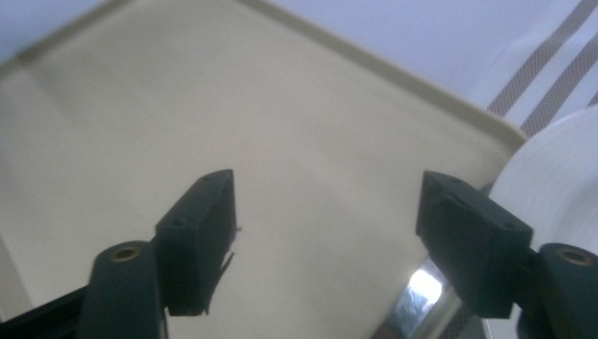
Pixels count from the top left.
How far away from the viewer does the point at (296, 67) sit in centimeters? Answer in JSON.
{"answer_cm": 23.5}
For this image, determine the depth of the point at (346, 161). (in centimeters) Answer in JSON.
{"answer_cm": 19.1}
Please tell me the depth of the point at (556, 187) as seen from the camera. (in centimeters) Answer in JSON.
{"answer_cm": 13.9}
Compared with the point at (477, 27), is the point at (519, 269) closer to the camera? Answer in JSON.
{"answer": true}
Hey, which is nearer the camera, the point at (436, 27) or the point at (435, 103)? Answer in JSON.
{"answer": "point at (435, 103)"}
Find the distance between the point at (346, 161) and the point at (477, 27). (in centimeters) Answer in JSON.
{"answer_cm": 16.0}
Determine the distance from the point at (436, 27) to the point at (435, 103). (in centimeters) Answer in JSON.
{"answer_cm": 8.5}
